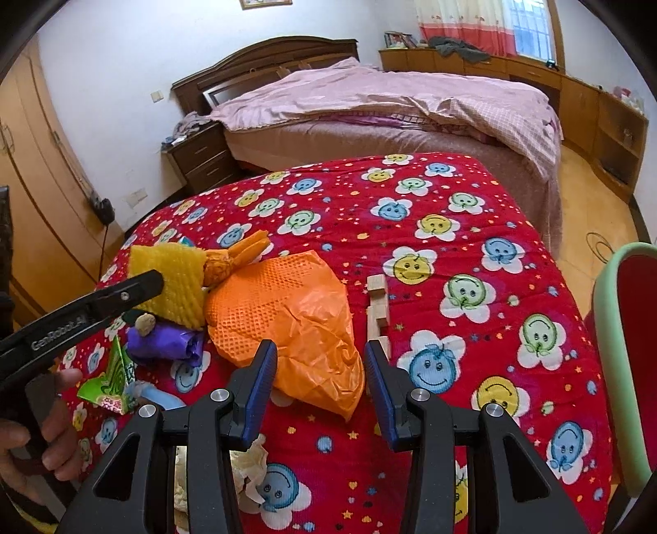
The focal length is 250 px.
**Question:** From the surface at (485, 338), how far is the surface at (296, 120)? No need to be exact.
**Answer:** 117 cm

**Question:** Tell me which of the surface at (148, 386) and the bed at (390, 107) sits nearer to the lens.
**Answer:** the surface at (148, 386)

**Question:** I wonder if the surface at (296, 120) is further away from the camera than the orange plastic bag at (295, 312). (Y/N)
**Answer:** Y

**Question:** Depth to the surface at (485, 338), please. No need to be exact.
**Answer:** 12 cm

**Question:** So how far away from us is the surface at (473, 201) in this picture? No need to be exact.
**Answer:** 20 cm

**Question:** If I'm looking through this camera, how far away is the surface at (193, 383)? No need to be exact.
**Answer:** 15 cm

